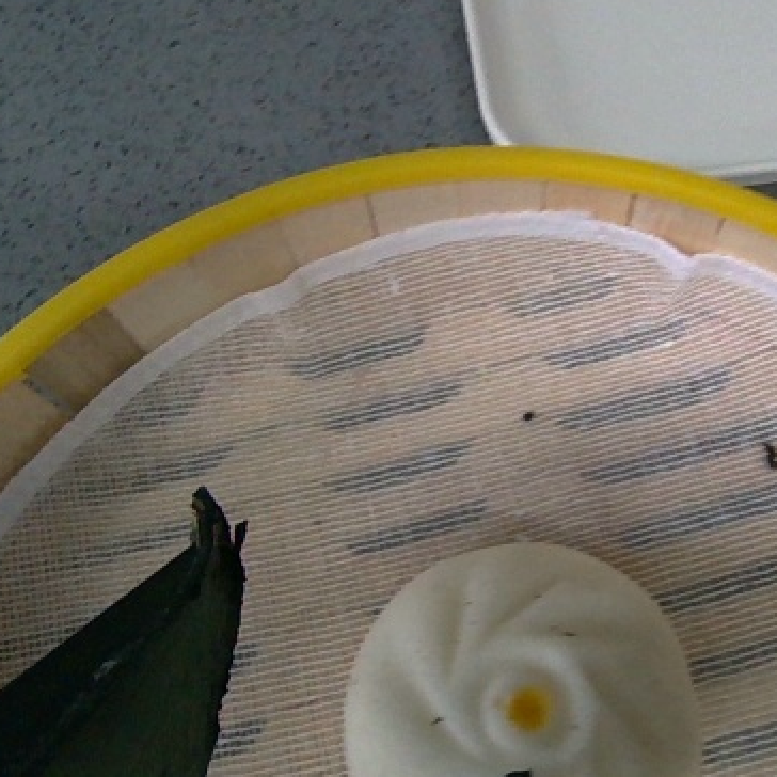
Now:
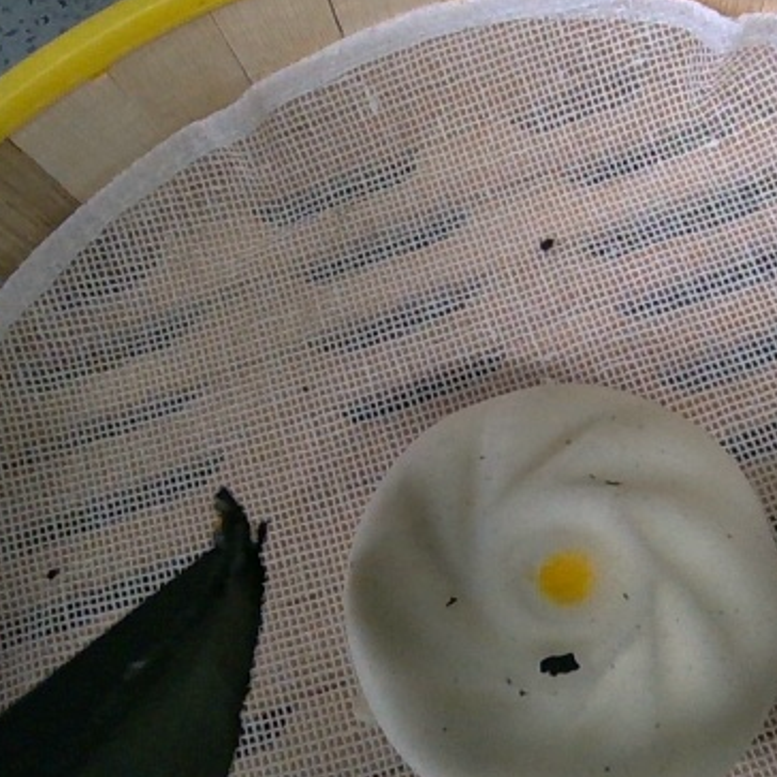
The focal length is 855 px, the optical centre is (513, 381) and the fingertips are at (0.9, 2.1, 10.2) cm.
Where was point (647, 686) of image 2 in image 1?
out of view
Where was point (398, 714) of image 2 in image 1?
out of view
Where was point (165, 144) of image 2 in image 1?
[221, 309]
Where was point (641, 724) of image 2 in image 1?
out of view
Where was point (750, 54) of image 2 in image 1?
[701, 280]
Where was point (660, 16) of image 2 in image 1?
[633, 244]
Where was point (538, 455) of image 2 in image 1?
[513, 606]
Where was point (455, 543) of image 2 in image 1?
[443, 674]
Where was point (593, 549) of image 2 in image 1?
[551, 687]
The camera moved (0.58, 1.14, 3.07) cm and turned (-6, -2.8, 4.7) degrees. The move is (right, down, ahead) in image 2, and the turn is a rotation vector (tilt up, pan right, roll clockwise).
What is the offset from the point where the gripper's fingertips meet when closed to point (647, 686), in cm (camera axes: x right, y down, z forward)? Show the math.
Same point in image 1: out of view, so can't triangulate
Depth by eye: about 9.3 cm
Right of the camera = (x - centre x) * depth / focal length = (647 - 513) * 9.3 / 855 = 1.5 cm
Down from the camera = (y - centre y) * depth / focal length = (686 - 381) * 9.3 / 855 = 3.3 cm
From the fingertips = (right, down, depth) - fingertips = (1.5, 3.3, 9.3) - (0.9, 2.1, 10.2) = (0.6, 1.2, -0.9) cm
Between the fingers? yes
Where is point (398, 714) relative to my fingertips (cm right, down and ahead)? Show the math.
Same point in image 1: out of view, so can't triangulate
Depth by eye: about 9.7 cm
Right of the camera = (x - centre x) * depth / focal length = (398 - 513) * 9.7 / 855 = -1.3 cm
Down from the camera = (y - centre y) * depth / focal length = (714 - 381) * 9.7 / 855 = 3.8 cm
From the fingertips = (right, down, depth) - fingertips = (-1.3, 3.8, 9.7) - (0.9, 2.1, 10.2) = (-2.2, 1.7, -0.5) cm
Between the fingers? maybe
